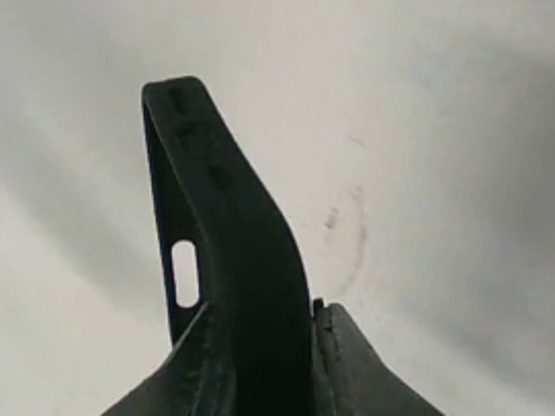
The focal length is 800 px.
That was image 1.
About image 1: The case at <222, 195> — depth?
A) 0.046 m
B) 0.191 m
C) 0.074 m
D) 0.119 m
D)
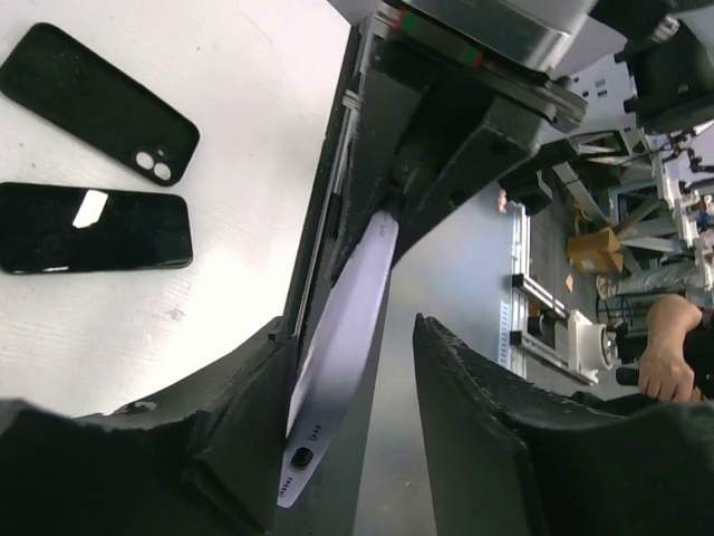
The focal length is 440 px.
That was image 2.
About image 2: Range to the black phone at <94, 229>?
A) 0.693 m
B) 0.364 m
B)
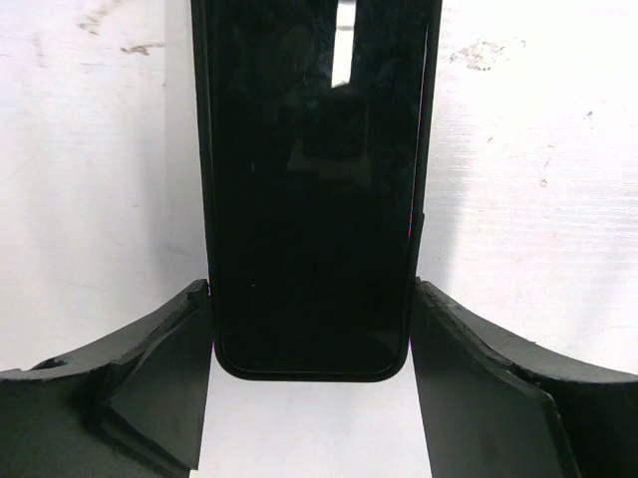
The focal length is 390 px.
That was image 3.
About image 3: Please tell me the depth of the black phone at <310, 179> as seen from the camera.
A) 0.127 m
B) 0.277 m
A)
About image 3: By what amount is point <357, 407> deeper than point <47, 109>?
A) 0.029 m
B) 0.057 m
B)
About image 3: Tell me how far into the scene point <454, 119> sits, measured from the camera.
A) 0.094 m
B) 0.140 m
B)
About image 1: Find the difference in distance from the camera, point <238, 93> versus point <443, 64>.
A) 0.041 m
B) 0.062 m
B)
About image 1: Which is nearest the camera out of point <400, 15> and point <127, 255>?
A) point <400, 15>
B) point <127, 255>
A)
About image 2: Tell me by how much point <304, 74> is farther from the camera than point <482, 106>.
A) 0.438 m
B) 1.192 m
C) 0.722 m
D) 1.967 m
A)
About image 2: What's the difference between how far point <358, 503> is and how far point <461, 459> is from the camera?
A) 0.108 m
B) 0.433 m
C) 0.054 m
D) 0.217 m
B)
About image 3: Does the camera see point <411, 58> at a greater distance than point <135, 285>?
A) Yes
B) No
B)
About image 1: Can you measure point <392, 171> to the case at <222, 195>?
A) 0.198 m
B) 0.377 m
A)
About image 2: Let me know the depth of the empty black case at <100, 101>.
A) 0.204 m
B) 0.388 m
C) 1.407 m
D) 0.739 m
B)
